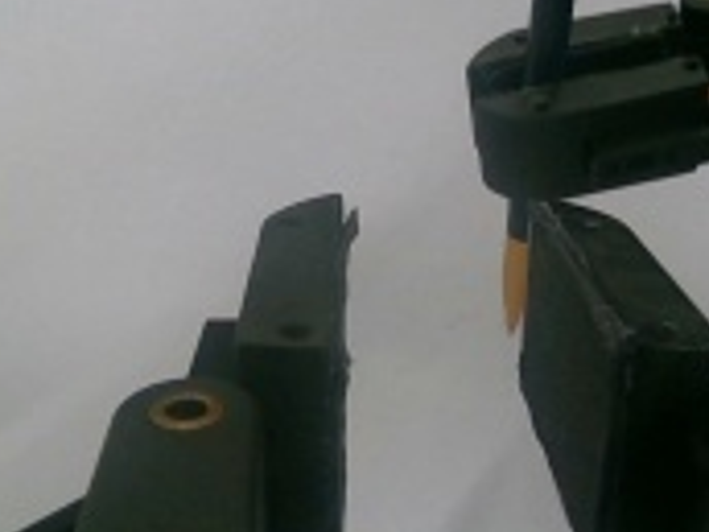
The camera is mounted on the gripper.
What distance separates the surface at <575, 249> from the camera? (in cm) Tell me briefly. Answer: Seen from the camera, the surface at <575, 249> lies at a depth of 9.2 centimetres.
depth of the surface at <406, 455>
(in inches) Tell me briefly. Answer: The distance from the camera to the surface at <406, 455> is 9.6 inches.
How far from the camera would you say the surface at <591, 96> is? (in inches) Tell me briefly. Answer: Relative to the camera, the surface at <591, 96> sits at a depth of 6.2 inches.
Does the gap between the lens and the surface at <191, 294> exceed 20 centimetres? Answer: Yes.
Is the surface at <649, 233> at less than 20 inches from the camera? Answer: Yes.
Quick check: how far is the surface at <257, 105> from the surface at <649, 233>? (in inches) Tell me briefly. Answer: The surface at <257, 105> and the surface at <649, 233> sit about 6.3 inches from each other.
